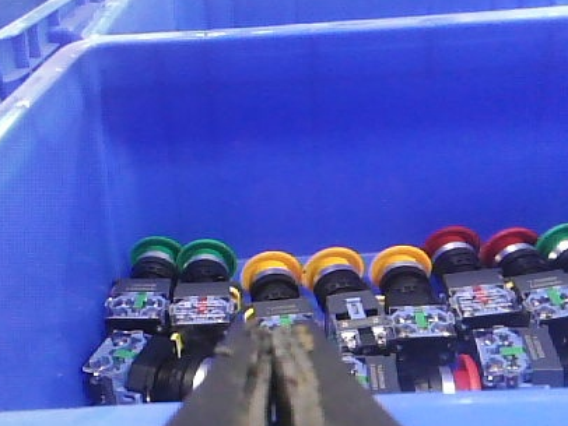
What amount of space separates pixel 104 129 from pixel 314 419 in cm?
35.8

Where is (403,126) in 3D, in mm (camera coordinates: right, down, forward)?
(74, -53, 427)

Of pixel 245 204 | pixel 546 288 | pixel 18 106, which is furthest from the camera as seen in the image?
pixel 245 204

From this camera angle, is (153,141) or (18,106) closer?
(18,106)

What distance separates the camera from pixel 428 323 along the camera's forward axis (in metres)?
0.369

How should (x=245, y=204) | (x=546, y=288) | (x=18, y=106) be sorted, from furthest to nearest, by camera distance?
(x=245, y=204) > (x=546, y=288) > (x=18, y=106)

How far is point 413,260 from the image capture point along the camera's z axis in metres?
0.412

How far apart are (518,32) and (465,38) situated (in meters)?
0.031

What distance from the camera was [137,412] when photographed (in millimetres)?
136

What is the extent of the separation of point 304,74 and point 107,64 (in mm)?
116

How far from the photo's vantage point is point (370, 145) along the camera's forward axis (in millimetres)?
432

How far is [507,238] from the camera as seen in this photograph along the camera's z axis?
42.7 centimetres

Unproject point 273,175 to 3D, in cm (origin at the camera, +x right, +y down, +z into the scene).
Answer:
(-0.7, -2.4, 43.8)

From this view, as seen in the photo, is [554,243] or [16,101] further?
[554,243]

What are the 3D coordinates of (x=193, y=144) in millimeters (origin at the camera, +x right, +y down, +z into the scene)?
(-56, -43, 426)

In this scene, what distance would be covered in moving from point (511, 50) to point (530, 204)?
10.5cm

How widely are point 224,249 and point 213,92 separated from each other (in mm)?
96

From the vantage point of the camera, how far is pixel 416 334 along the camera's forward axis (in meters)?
0.363

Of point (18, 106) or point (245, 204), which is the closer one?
point (18, 106)

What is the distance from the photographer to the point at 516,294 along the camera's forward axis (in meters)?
0.391

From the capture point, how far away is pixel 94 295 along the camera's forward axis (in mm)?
377

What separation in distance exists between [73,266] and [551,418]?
26.6cm

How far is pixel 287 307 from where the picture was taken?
38.0cm
